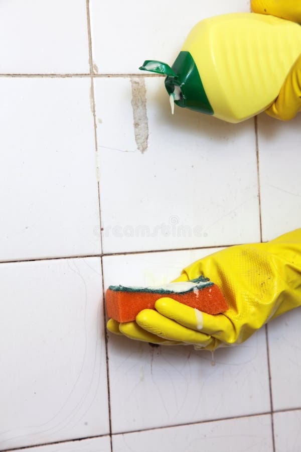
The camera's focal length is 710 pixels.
Input: Can you measure the green bottle cap at x=182, y=82 to the orange sponge at x=176, y=291, in cm? No need to be exact. Just the number.
Output: 16
Input: How far away does the spot at pixel x=102, y=159 sit from the point where this was shot, in cm? No need to be exact. Just the number.
Output: 58
Input: Please report the distance between the lens and the orange sponge at x=176, y=291. I need it in cm. No need to be exact. Just the number.
Output: 54
Input: What's the distance to the spot at pixel x=263, y=87 from the camera position, in cm? No need to be exact. Just the number.
Output: 56
Input: what is distance of the green flip-top nozzle to the camera
I need it in cm. No need to be exact. Just the number.
Output: 55
Input: What distance is the green bottle cap at x=182, y=82 from the camera at, in cm? No need to be exact. Just the number.
Output: 55
